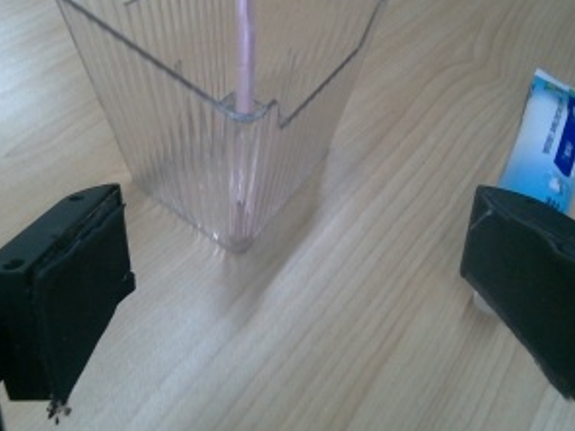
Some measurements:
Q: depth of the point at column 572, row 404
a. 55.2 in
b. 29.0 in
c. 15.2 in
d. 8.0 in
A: d.
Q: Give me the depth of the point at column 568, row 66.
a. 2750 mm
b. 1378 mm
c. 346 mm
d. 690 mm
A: c.
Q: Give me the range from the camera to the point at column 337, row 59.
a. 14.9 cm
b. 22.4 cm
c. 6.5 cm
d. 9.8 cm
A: b.
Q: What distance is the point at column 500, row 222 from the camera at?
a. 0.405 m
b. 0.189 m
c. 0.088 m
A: c.
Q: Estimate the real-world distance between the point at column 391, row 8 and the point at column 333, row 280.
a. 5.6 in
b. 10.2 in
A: b.
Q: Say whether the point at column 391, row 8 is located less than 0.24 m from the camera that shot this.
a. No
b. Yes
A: a.
